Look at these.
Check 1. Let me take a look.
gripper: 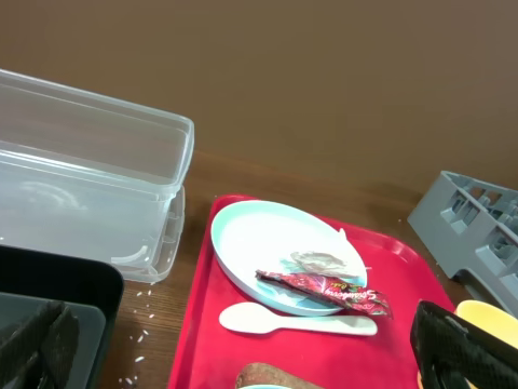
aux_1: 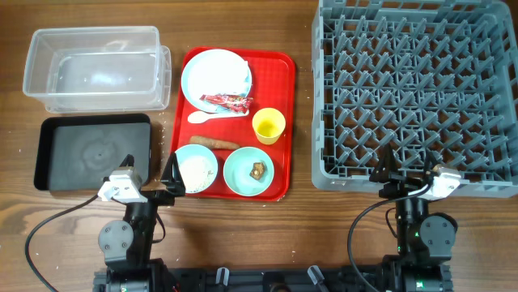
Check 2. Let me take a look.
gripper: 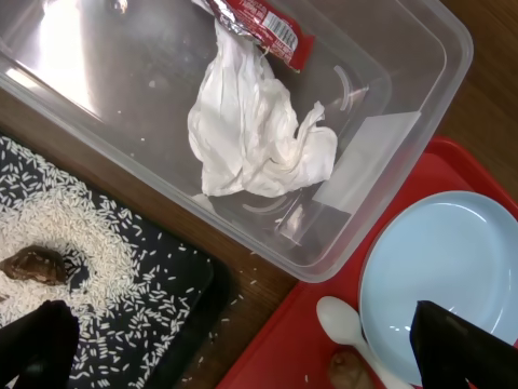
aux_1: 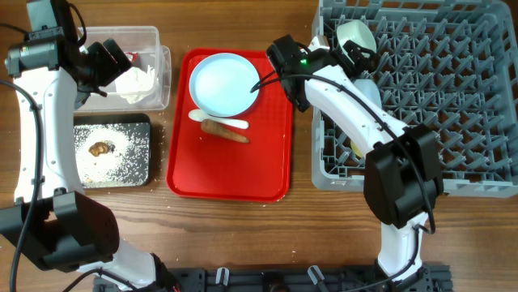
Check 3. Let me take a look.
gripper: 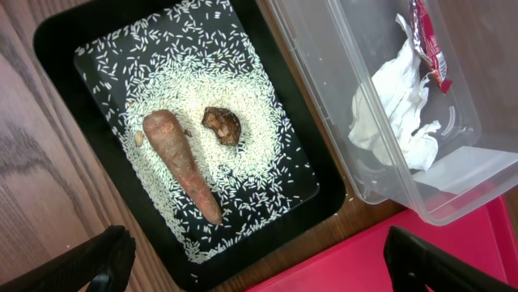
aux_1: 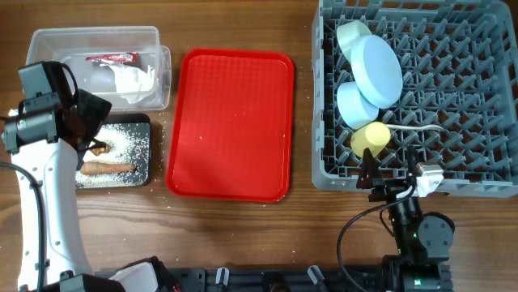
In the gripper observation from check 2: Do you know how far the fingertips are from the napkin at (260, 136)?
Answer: 7.6 in
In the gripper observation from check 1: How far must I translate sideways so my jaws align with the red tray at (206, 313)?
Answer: Left: 1.3 in
